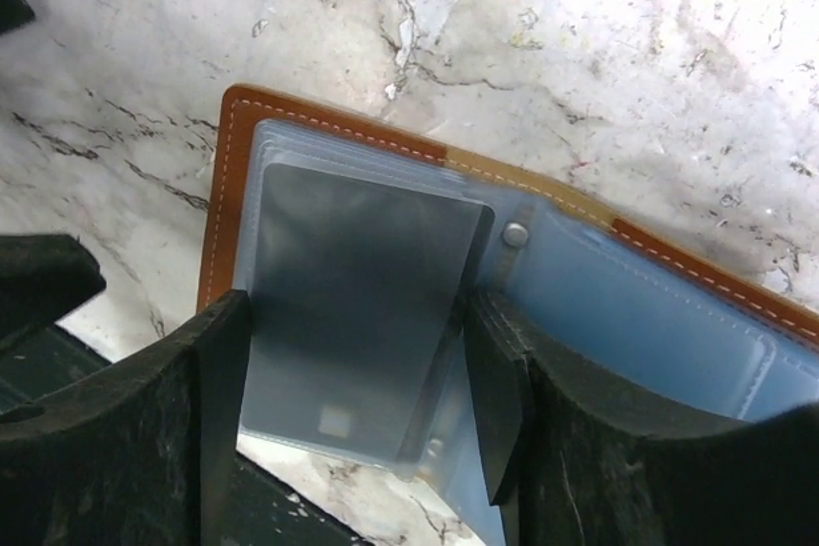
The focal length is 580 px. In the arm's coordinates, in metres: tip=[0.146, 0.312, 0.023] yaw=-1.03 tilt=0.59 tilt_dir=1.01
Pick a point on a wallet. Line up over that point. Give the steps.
Wallet: pixel (373, 223)
Going straight down, the gripper lands at: (361, 301)
Offset right in the picture ≈ 0.006 m
Offset up in the picture ≈ 0.023 m
Picture right, in the arm's axes = (cos(yaw), sin(yaw)) = (cos(-1.03), sin(-1.03)) = (0.515, -0.857)
Picture up, in the arm's axes = (-sin(yaw), cos(yaw)) = (0.857, 0.515)
Move = offset right * picture right + offset up * picture up = 0.006 * (0.515, -0.857) + 0.023 * (0.857, 0.515) = (0.023, 0.007) m
Goal = tip + move = (0.146, 0.312) + (0.023, 0.007) = (0.169, 0.319) m
Distance to move = sqrt(0.023^2 + 0.007^2) = 0.024 m
Lined up already (within 0.02 m)? 0.024 >= 0.02, so no
